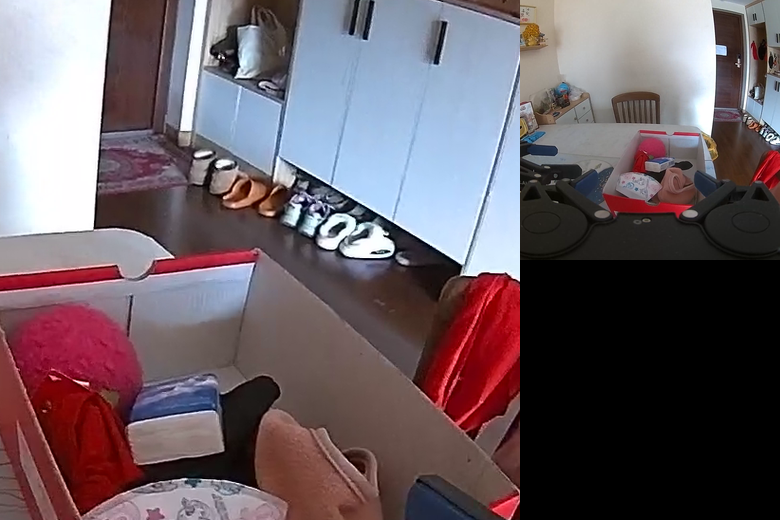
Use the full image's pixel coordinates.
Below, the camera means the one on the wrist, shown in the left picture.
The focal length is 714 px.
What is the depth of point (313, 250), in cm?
255.3
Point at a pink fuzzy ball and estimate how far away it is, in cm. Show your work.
Pixel: (77, 350)
Opposite edges: (8, 339), (141, 362)
Apparent size = √((141 − 8)² + (362 − 339)²) = 135 px
True size ≈ 8.5 cm
Distance = focal length × true size ÷ apparent size = 714 × 8.5 ÷ 135 = 45.0 cm
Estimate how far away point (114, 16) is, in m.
3.062
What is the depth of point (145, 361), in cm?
54.0
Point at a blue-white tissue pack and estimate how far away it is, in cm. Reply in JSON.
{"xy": [177, 417], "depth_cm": 38.4}
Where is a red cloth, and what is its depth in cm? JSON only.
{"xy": [86, 445], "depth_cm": 38.0}
